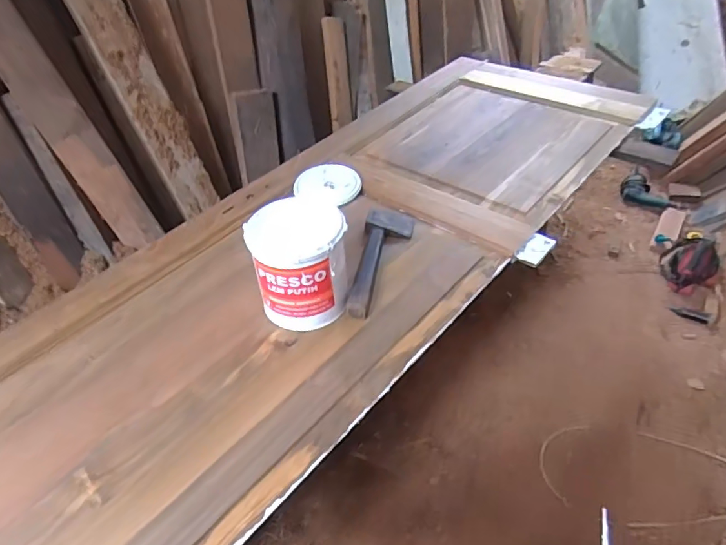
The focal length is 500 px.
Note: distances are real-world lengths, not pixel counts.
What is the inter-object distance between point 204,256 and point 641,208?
175.0 centimetres

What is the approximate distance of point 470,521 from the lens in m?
1.356

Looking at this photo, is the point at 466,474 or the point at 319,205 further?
the point at 466,474

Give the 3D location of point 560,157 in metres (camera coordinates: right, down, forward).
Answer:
(0.506, -0.296, 1.324)

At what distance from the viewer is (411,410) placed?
1551 mm

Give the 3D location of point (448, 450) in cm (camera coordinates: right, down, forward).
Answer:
(24.4, 51.7, 147.2)

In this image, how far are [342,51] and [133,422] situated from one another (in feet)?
4.693

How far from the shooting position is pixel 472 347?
5.622 ft

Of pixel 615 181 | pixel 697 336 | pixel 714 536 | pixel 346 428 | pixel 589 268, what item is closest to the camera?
pixel 346 428

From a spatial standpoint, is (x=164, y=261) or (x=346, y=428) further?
(x=164, y=261)

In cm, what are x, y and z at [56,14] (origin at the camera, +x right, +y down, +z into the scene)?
(-78.6, -66.0, 123.9)

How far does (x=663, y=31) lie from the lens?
2167 millimetres

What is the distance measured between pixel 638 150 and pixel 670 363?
0.698 m

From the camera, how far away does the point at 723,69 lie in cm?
212.5

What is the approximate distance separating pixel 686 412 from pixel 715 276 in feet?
2.001

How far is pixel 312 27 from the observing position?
169.0 cm

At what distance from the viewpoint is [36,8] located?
1184 millimetres

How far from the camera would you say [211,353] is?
3.002 feet

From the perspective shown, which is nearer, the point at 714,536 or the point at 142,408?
the point at 142,408

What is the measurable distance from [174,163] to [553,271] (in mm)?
1408

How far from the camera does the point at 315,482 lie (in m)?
1.394

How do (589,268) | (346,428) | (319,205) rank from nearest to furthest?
(346,428) → (319,205) → (589,268)

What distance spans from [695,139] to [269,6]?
1718mm
